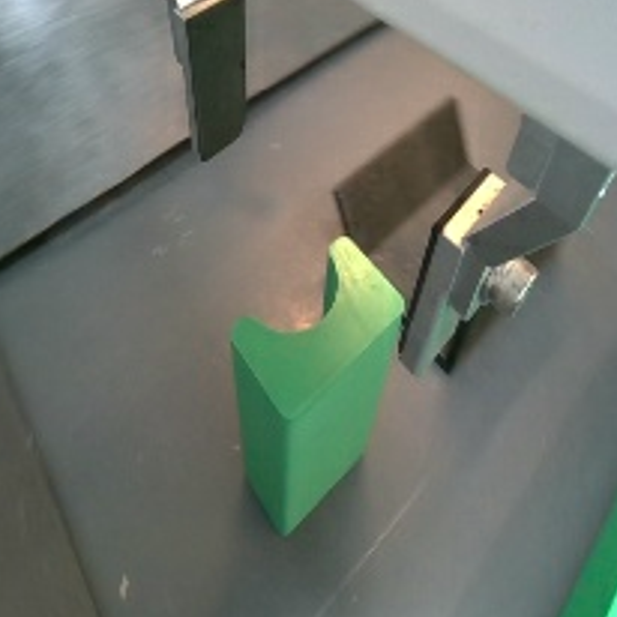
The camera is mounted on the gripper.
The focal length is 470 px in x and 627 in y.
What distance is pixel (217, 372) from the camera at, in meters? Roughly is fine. 0.28 meters
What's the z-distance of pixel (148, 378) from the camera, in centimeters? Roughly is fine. 27 centimeters
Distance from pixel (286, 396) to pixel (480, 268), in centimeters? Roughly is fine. 7 centimeters
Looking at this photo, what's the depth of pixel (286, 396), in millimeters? 158 millimeters
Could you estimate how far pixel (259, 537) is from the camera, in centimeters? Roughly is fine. 23 centimeters
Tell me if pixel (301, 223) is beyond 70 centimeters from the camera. No
